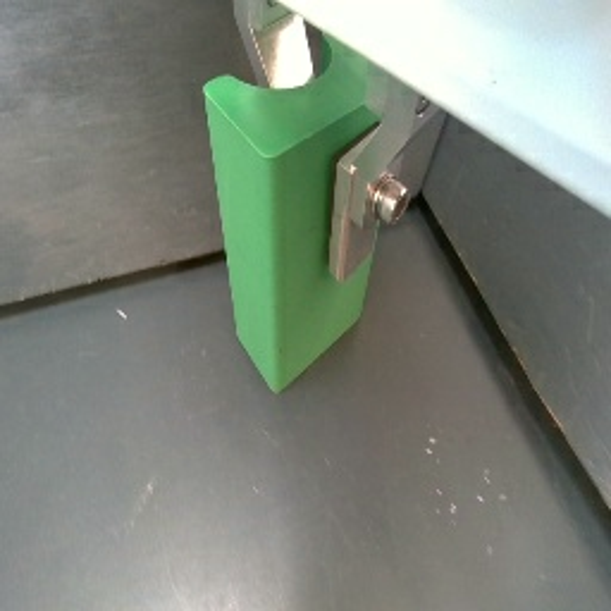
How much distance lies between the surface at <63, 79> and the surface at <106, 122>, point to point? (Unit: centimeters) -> 2.3cm.
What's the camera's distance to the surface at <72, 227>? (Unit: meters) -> 0.193m.
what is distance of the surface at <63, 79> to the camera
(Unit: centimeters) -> 18.3cm.
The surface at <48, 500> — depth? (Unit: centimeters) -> 15.3cm.
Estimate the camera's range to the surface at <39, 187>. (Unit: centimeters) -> 18.7cm.
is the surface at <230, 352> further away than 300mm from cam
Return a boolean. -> False
